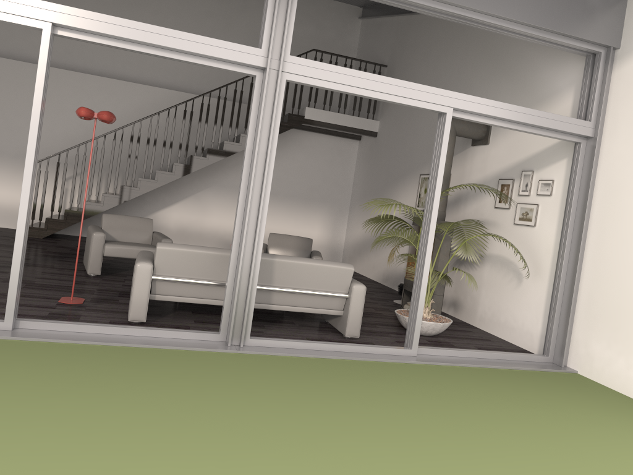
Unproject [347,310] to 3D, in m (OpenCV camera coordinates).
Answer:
(0.29, 0.88, 5.15)

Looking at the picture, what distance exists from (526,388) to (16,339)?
151 inches

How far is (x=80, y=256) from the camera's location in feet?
25.8

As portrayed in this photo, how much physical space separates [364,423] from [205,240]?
8.15 m

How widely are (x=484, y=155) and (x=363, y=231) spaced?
4042 mm

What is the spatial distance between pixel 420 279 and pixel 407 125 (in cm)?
514

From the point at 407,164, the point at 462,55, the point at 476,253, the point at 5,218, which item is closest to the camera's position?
the point at 476,253

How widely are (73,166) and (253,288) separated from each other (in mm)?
7187

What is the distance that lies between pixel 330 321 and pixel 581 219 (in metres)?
2.62

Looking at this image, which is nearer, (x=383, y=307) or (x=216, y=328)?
(x=216, y=328)

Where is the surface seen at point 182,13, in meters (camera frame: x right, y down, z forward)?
(-2.80, -4.25, 11.48)

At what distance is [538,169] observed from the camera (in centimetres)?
604

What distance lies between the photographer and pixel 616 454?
3263mm

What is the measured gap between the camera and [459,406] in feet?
12.2

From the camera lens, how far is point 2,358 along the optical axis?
11.1ft

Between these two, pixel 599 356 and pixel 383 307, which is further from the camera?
pixel 383 307

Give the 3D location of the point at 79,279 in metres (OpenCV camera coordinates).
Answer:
(-2.68, 0.71, 6.20)

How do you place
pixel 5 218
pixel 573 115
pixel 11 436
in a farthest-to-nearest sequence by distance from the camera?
pixel 5 218, pixel 573 115, pixel 11 436

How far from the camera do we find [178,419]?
9.46ft

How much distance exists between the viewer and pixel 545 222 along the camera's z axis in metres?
5.82

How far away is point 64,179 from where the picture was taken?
9210 millimetres

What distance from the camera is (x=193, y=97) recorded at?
420 inches

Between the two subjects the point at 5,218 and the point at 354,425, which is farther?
the point at 5,218
